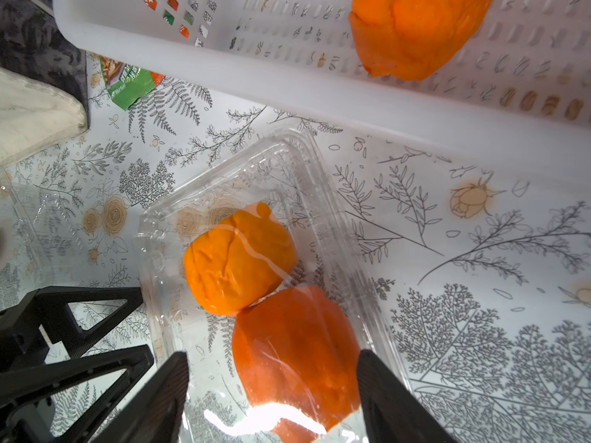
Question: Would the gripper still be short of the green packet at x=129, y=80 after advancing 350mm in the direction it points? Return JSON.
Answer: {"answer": false}

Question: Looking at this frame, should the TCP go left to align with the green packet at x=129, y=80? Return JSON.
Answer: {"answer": true}

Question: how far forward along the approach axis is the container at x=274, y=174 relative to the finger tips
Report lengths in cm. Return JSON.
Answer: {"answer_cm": 13.3}

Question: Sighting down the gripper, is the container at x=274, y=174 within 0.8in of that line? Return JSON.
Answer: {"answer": false}

